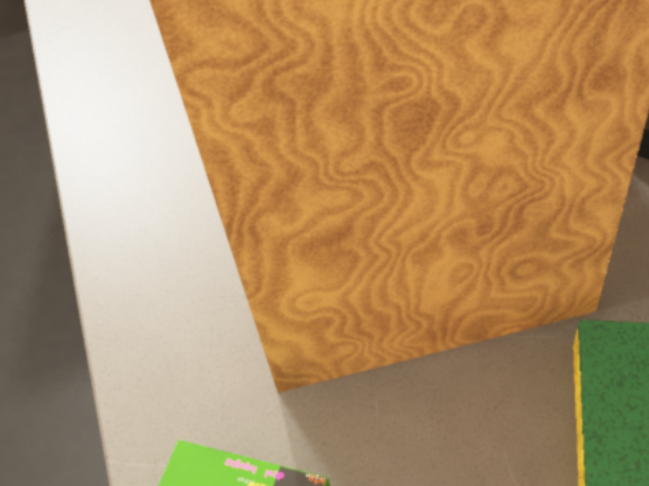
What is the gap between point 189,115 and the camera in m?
0.345

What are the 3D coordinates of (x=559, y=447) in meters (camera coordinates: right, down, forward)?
(0.128, 0.112, 0.494)

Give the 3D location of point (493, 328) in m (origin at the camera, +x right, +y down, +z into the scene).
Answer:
(0.098, 0.050, 0.528)

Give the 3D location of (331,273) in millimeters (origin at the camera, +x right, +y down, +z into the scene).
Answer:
(3, 15, 447)

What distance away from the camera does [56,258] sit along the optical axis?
145.3cm

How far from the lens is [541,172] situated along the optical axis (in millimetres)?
418

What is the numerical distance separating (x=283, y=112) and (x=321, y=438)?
226 millimetres

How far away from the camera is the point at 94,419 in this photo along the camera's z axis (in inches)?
50.60

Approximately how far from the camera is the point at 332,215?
0.411m

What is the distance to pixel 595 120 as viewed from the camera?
396mm

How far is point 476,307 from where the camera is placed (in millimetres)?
505

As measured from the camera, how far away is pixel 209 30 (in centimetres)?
31.5

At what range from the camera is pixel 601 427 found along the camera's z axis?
1.535ft
